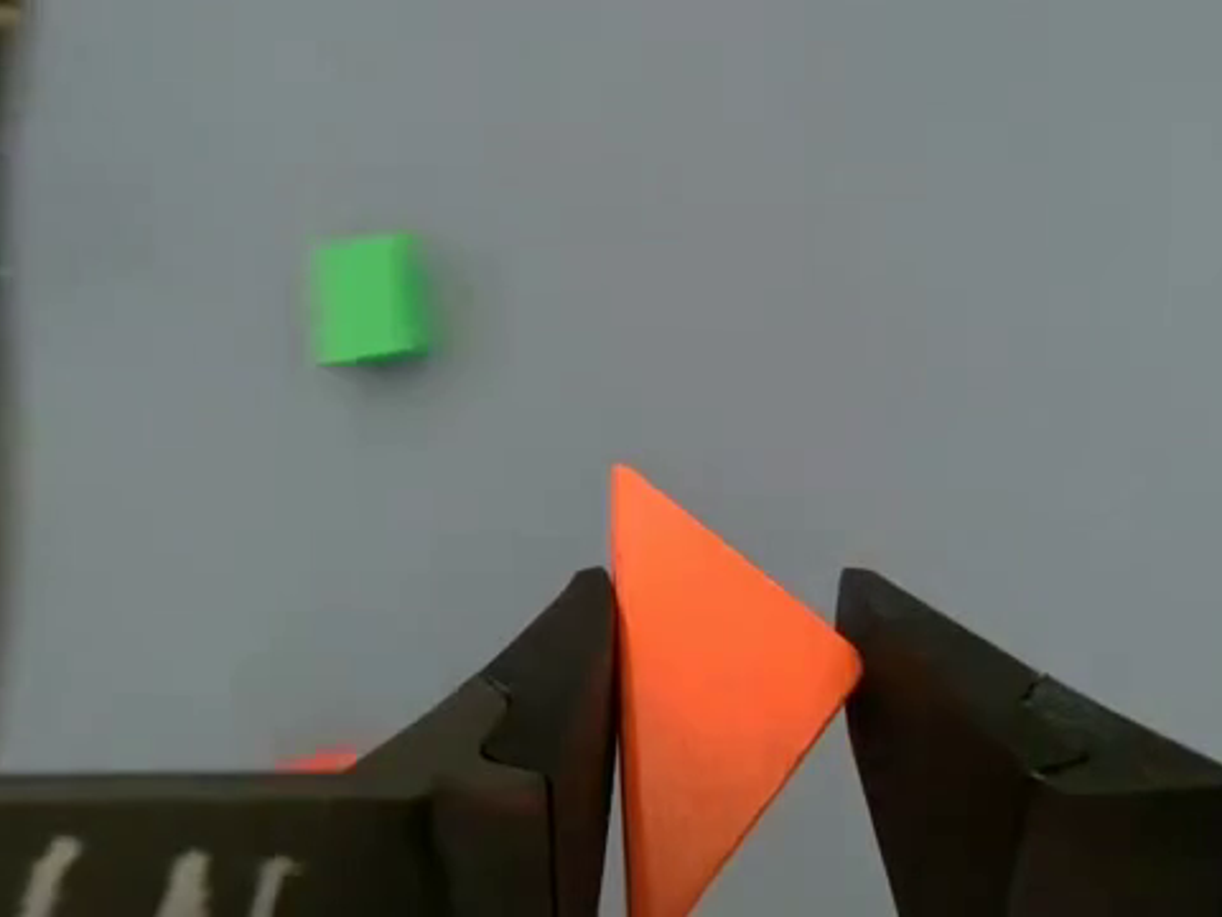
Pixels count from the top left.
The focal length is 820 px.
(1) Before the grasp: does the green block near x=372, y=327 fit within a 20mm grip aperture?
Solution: no
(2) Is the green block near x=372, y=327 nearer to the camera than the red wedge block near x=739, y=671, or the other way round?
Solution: red wedge block
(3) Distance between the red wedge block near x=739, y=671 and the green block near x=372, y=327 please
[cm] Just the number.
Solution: 20.2
